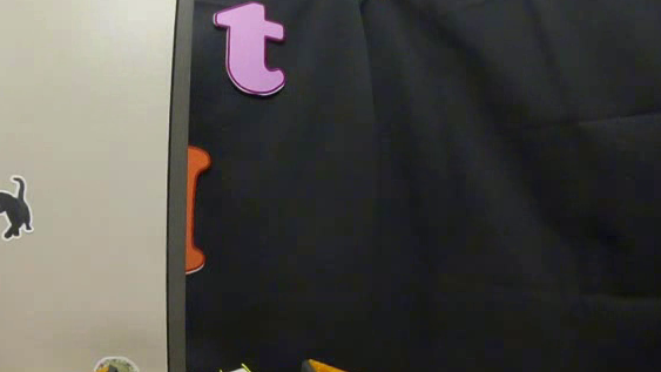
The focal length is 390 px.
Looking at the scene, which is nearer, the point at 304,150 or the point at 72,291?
the point at 72,291

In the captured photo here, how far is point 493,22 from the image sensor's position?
0.806 m

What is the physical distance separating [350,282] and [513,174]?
491 millimetres

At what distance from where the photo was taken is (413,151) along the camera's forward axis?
97.3 cm

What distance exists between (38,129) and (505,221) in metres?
0.845

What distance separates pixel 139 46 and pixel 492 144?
0.769 m

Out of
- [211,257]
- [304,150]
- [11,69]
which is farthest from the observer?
[304,150]

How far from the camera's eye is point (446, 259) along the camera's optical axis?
2.846 ft

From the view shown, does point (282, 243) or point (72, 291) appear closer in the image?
point (72, 291)

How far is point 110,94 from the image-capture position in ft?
0.875

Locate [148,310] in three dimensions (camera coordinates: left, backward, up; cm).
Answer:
(15.1, -28.0, -12.4)

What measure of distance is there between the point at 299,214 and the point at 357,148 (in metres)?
0.255

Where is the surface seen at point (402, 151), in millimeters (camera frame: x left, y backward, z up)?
(-197, -1001, 101)

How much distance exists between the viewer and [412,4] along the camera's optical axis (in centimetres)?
98.9

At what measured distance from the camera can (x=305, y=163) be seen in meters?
0.878

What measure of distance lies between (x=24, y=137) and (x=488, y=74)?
3.006ft

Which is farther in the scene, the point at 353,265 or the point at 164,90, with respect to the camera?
the point at 353,265

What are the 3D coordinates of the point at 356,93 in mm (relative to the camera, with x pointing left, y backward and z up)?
(-81, -992, 278)

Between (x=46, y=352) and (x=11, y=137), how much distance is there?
0.717ft

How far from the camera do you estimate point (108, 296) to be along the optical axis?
0.855ft

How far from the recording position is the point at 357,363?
933 millimetres

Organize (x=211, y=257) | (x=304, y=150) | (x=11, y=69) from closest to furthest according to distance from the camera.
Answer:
1. (x=11, y=69)
2. (x=211, y=257)
3. (x=304, y=150)

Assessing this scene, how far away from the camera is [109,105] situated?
266 mm
